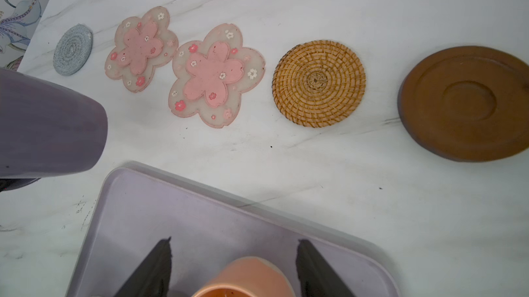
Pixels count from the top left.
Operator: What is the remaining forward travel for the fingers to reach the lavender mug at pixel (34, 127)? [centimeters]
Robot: 9.1 centimeters.
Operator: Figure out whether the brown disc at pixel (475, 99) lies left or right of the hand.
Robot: Pretty sure it's right.
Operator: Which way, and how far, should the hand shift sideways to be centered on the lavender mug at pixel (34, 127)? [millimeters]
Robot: Maybe 157 millimeters to the left.
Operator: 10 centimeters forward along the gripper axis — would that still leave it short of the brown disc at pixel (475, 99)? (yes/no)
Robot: yes
